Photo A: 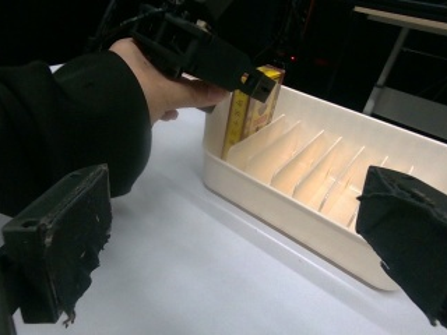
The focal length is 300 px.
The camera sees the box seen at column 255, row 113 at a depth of 32 centimeters.
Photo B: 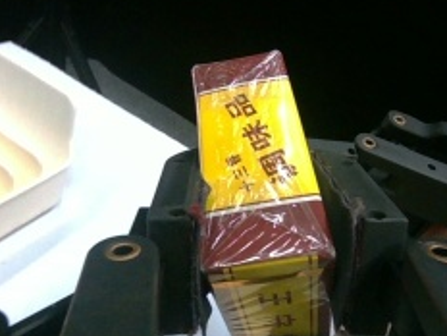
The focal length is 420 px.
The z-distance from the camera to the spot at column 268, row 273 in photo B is 8 centimeters.
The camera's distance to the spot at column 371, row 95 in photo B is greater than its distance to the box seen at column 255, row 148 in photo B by 95 centimeters.
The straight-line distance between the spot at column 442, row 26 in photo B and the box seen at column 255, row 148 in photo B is 98 centimeters.
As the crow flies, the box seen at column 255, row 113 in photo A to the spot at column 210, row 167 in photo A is 7 centimeters.
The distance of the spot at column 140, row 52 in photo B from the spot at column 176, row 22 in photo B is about 19 centimeters.
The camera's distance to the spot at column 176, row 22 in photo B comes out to 122 centimeters.
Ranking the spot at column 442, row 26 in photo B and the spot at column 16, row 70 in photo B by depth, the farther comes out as the spot at column 442, row 26 in photo B.
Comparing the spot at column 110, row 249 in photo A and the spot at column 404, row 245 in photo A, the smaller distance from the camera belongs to the spot at column 404, row 245 in photo A.
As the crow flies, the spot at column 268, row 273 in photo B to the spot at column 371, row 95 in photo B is 104 centimeters.
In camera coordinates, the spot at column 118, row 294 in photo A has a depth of 22 centimeters.
